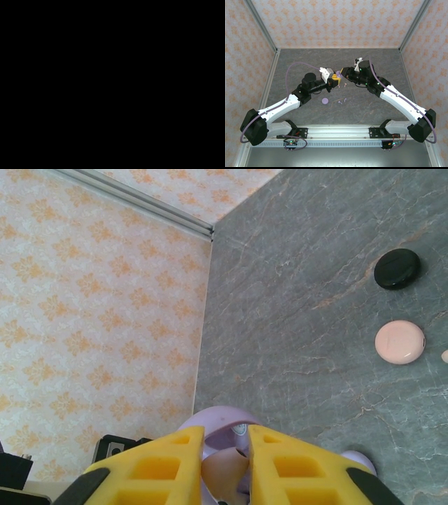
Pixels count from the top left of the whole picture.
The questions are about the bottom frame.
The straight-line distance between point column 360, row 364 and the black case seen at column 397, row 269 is 123 mm.
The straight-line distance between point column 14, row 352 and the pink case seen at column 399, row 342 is 692 mm.
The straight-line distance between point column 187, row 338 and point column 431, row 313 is 607 mm.
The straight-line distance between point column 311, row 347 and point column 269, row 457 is 371 mm.
